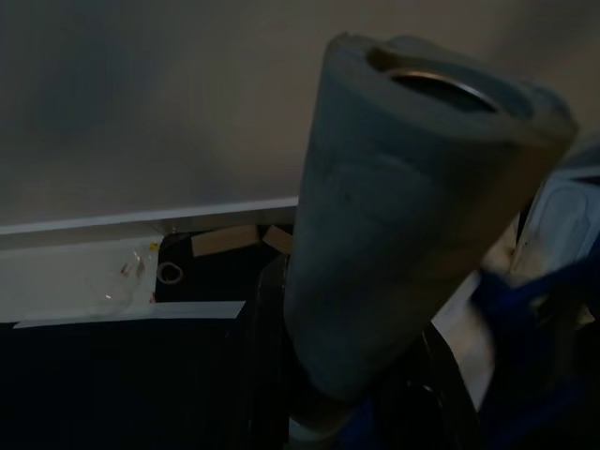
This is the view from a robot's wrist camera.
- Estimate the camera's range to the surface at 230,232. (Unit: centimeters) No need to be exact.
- 65 centimeters
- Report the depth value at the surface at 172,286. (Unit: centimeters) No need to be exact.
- 64 centimeters
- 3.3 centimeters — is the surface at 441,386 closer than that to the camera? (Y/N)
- N
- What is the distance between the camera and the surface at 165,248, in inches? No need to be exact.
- 26 inches
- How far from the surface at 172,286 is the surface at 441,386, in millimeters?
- 628 millimeters
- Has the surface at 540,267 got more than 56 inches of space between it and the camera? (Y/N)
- N
